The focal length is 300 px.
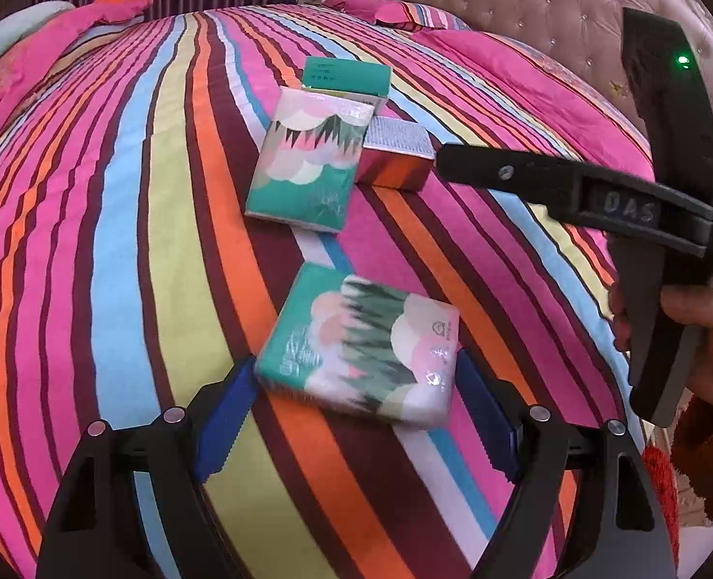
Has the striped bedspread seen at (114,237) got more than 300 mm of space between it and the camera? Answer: No.
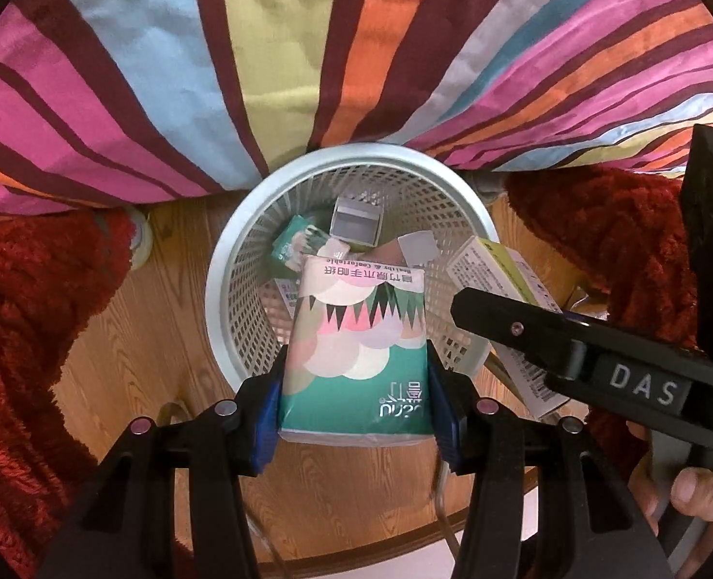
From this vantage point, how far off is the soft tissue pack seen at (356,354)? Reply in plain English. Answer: I'd say 91 mm.
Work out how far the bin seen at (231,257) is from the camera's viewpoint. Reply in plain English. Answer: Roughly 182 mm from the viewpoint.
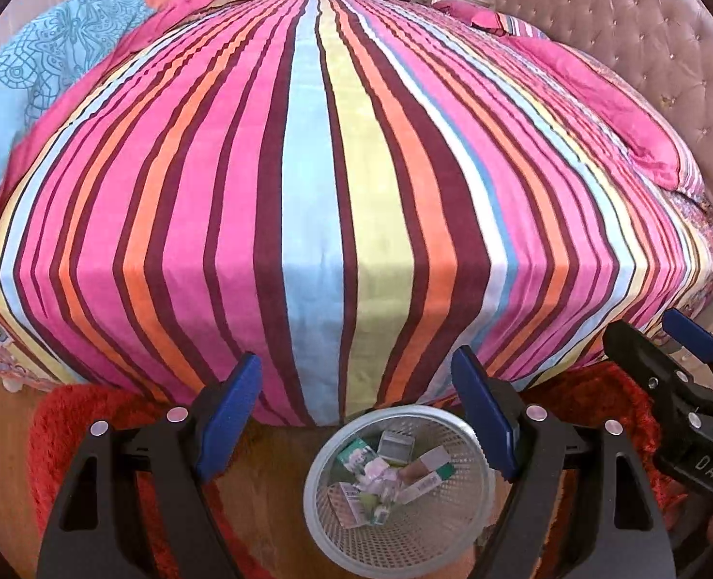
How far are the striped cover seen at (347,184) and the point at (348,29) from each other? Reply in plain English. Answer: 414 mm
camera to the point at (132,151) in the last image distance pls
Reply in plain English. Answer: I'd estimate 159 mm.
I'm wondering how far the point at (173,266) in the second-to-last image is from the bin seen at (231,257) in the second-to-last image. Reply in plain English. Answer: Best guess: 256 mm.
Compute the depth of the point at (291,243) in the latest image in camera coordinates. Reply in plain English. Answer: Maybe 147 mm.
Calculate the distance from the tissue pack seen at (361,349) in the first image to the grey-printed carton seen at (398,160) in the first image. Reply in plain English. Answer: I get 116 mm.
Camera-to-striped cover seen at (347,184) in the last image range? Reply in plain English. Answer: 164 mm from the camera.
